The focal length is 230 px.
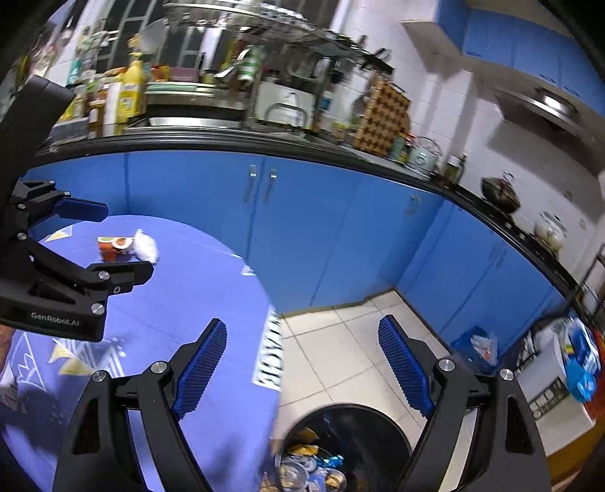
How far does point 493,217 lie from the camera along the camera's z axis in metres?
0.98

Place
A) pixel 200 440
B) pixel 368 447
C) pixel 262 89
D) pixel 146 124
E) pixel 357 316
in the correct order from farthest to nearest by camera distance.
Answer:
pixel 357 316
pixel 262 89
pixel 146 124
pixel 368 447
pixel 200 440

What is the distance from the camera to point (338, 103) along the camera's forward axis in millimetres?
1065

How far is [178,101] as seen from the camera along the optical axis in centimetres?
72.8

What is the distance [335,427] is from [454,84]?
79.08 inches

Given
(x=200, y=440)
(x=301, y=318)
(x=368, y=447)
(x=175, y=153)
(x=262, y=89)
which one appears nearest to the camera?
(x=200, y=440)

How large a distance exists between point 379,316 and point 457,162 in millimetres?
1185

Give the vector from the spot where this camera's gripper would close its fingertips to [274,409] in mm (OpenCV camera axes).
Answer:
(-33, 135, 89)

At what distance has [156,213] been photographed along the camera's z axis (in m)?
0.52

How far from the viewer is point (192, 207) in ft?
1.85

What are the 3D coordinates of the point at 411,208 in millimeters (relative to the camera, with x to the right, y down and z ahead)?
(515, -225, 999)

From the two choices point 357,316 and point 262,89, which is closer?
point 262,89

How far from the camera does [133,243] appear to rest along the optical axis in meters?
0.33

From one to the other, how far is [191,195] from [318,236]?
18.78 inches

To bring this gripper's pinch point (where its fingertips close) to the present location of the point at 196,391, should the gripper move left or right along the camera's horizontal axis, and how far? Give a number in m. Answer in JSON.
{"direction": "left", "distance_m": 0.043}

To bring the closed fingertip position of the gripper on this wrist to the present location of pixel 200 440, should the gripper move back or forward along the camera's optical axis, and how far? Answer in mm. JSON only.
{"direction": "forward", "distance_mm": 31}

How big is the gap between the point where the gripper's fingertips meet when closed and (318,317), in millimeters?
1059

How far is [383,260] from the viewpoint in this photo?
1.17 meters

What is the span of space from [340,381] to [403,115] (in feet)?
4.76

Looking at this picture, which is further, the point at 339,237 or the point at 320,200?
the point at 339,237

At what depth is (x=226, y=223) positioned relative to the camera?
0.64 metres

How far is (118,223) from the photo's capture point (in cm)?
39.5

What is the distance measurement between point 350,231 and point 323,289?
0.32 meters

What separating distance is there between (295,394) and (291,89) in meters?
1.31

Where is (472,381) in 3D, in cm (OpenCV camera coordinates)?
(6.4, 4.7, 6.1)

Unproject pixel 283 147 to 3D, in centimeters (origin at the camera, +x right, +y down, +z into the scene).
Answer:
(-5.4, -29.9, 58.7)

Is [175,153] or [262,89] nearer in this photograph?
[175,153]
